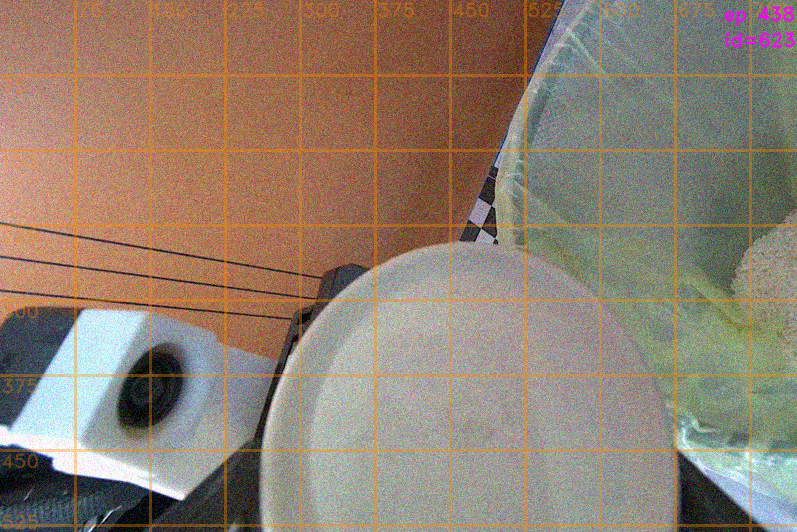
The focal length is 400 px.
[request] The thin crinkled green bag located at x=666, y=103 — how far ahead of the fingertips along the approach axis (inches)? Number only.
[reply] 8.3
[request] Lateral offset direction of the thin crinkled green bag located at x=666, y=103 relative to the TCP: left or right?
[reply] right
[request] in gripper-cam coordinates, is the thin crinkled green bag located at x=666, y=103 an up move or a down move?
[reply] up
